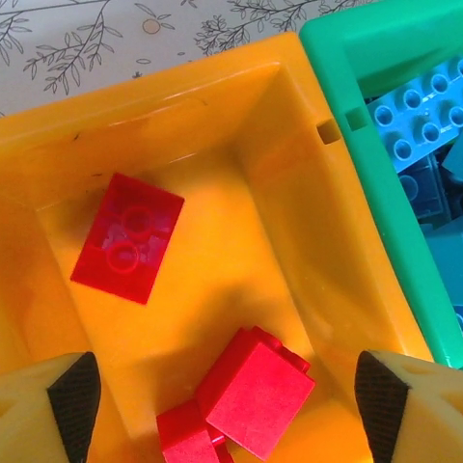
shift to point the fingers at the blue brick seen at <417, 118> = 0.083 metres right, 0.046 metres up
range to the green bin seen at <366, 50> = 0.133 metres
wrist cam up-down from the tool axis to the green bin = 0.072 metres up
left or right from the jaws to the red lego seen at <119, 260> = left
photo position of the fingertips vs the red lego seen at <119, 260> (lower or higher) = lower
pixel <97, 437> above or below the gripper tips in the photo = below
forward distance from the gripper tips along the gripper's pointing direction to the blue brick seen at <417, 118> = 0.097 metres
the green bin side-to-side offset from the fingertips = 0.050 metres right
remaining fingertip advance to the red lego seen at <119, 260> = 0.059 metres
